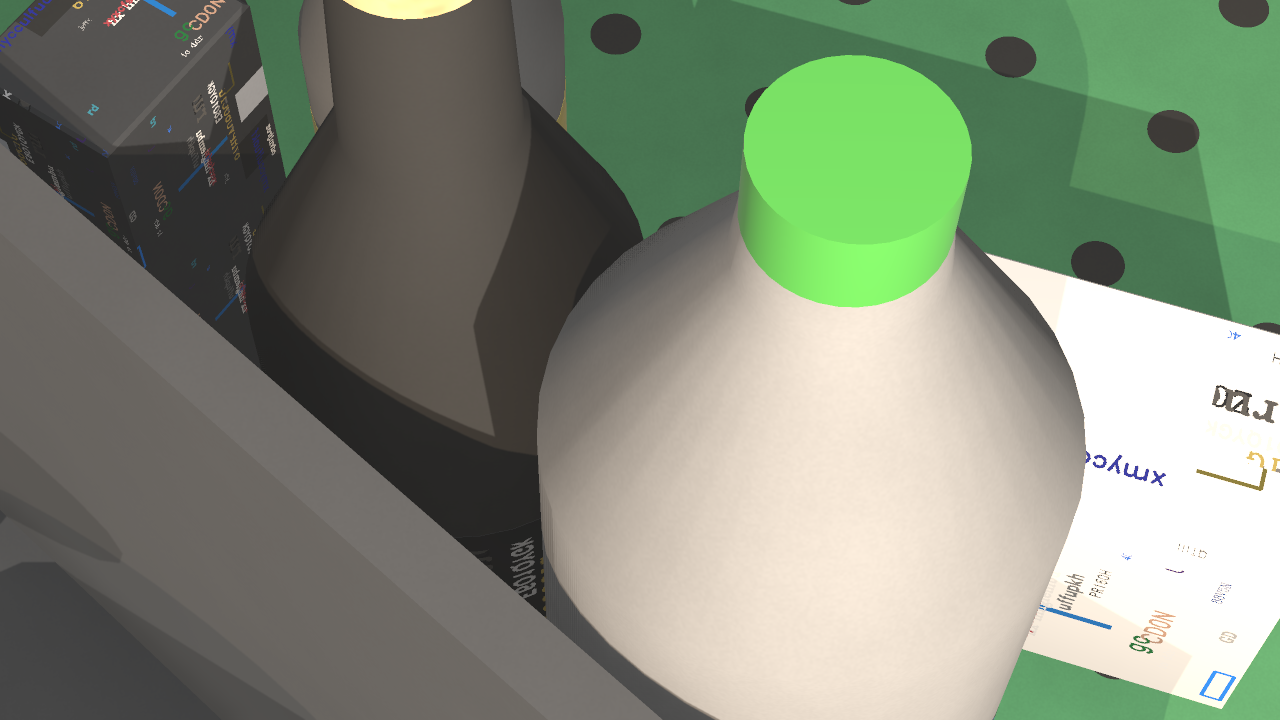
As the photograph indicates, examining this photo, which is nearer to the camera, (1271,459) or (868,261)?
(868,261)

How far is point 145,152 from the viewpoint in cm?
45.7

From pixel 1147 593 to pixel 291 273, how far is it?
0.789 feet

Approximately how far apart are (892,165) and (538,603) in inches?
8.24

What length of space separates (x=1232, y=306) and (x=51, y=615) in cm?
33.1

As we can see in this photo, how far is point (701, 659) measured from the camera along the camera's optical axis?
1.181ft

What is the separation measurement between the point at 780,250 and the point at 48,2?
0.687 ft

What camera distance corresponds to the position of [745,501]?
0.342m

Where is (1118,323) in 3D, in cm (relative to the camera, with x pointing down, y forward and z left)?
(-0.9, 56.7, -11.5)

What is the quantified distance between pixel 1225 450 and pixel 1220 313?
118 mm

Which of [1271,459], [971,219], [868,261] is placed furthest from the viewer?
[971,219]

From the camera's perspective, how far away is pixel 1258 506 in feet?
1.783

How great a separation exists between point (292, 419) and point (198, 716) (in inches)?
8.85

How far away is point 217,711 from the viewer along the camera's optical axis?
1.938 ft

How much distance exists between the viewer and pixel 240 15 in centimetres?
46.2

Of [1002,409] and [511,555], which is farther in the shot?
[511,555]

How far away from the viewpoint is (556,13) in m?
0.530

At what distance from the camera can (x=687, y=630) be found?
35.8cm

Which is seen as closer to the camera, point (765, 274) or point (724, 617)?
point (765, 274)

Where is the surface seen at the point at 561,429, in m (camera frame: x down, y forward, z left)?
(0.011, 0.370, 0.012)

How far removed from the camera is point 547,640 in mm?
374

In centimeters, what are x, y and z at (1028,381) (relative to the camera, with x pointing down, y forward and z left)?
(0.3, 35.6, -5.8)

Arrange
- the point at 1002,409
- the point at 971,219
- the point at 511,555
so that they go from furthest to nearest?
1. the point at 971,219
2. the point at 511,555
3. the point at 1002,409
